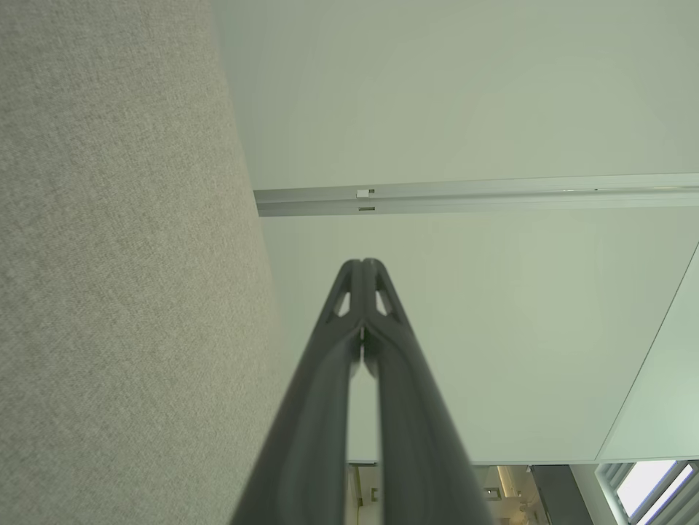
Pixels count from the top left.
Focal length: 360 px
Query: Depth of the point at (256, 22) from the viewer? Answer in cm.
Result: ~57.1 cm
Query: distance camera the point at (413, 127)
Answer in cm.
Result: ~64.3 cm
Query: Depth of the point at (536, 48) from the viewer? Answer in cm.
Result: ~56.2 cm
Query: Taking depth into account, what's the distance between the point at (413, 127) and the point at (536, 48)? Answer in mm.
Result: ~234 mm
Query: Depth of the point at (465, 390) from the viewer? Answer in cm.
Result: ~97.4 cm
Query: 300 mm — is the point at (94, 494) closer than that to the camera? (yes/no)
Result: yes
